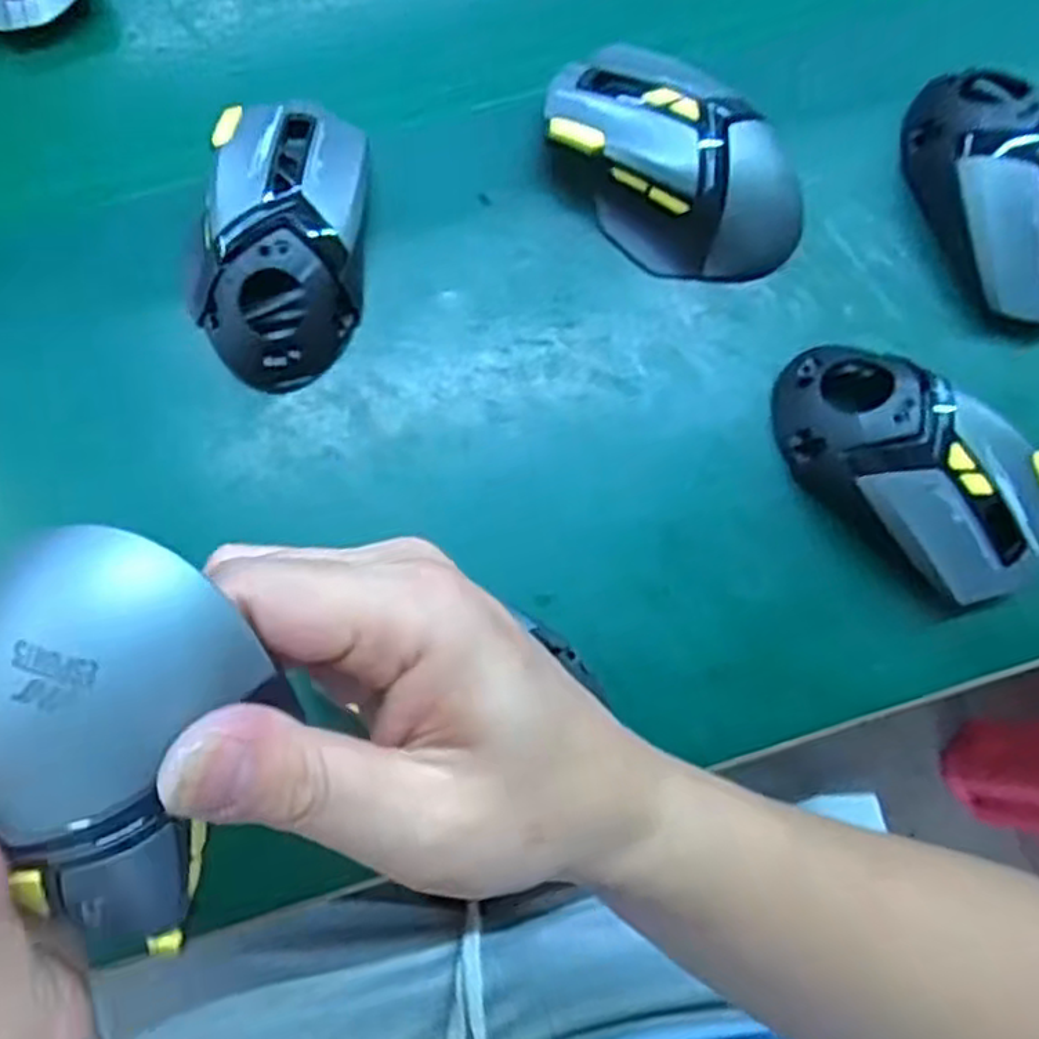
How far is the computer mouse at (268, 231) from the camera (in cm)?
36.5
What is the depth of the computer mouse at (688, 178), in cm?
37.3
